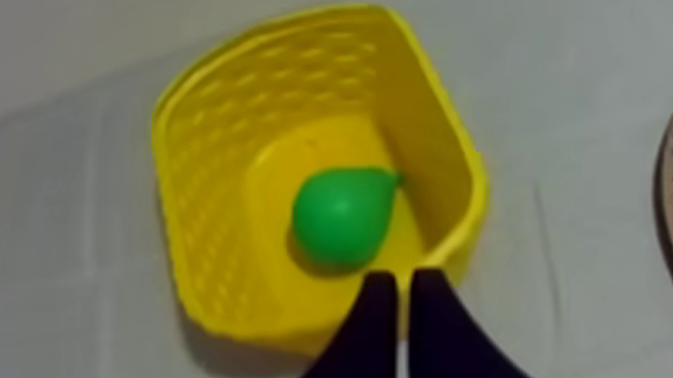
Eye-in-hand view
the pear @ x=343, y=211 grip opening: 68mm
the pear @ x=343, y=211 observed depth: 441mm
